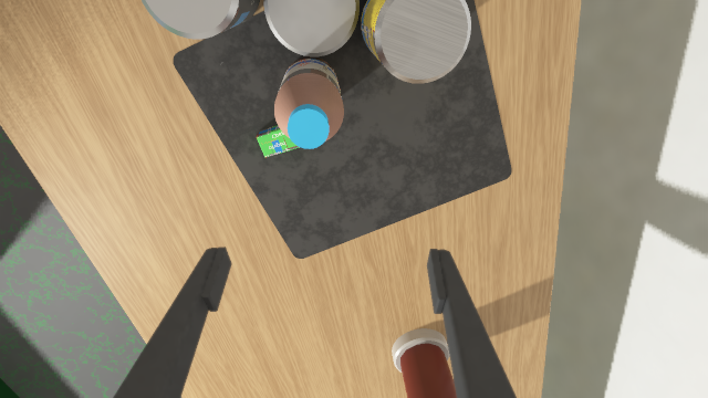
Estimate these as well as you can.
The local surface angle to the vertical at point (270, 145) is 90 degrees.
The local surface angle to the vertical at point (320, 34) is 90 degrees.
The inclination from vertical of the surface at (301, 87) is 28 degrees.
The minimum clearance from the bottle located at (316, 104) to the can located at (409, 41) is 0.041 m.
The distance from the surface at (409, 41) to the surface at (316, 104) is 0.084 m.
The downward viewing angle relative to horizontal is 61 degrees.
